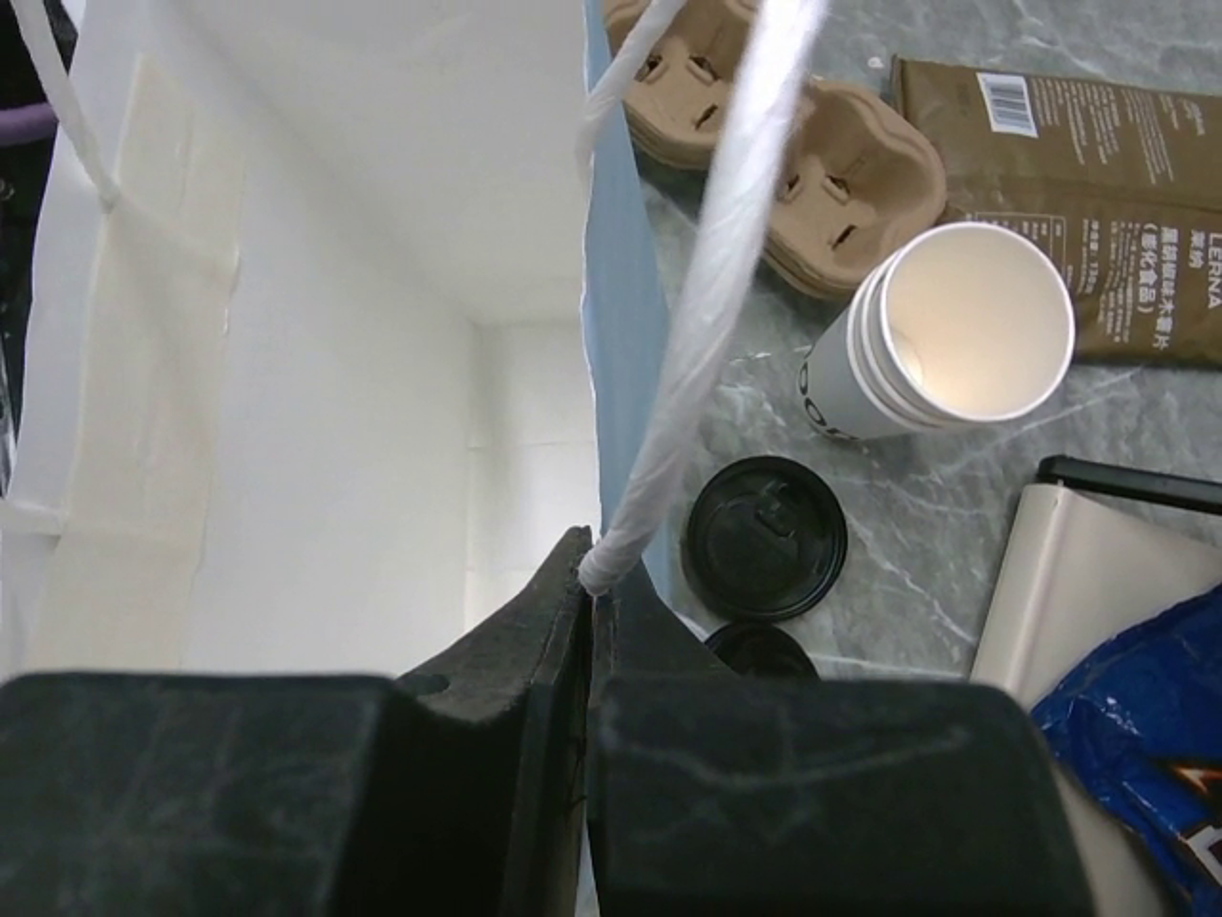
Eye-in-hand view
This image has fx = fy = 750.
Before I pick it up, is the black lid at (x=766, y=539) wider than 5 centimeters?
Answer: Yep.
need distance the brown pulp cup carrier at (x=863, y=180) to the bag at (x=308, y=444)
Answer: roughly 35.0 centimeters
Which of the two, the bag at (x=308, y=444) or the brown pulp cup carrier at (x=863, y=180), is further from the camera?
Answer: That would be the brown pulp cup carrier.
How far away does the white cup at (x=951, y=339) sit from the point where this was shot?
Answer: The camera is 35.9 centimeters from the white cup at (x=951, y=339).
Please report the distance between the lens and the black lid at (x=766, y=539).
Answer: Roughly 43.4 centimeters from the viewpoint.
